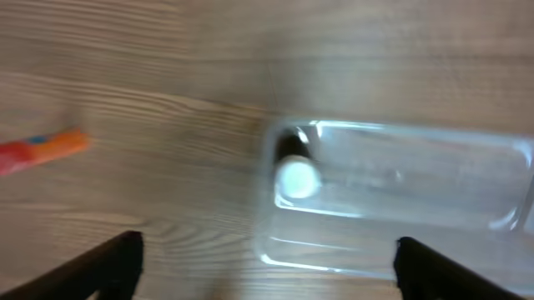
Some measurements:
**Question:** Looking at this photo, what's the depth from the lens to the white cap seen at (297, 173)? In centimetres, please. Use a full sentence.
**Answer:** The distance from the camera to the white cap seen at (297, 173) is 20.2 centimetres.

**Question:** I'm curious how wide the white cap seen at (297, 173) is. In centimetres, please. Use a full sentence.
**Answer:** The white cap seen at (297, 173) measures 3.3 centimetres across.

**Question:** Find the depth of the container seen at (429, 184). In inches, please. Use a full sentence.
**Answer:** Along the camera's viewing axis, the container seen at (429, 184) is 12.4 inches out.

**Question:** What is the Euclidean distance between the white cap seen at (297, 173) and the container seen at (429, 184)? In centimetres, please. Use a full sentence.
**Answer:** Measured point to point, the white cap seen at (297, 173) and the container seen at (429, 184) are 20.4 centimetres apart.

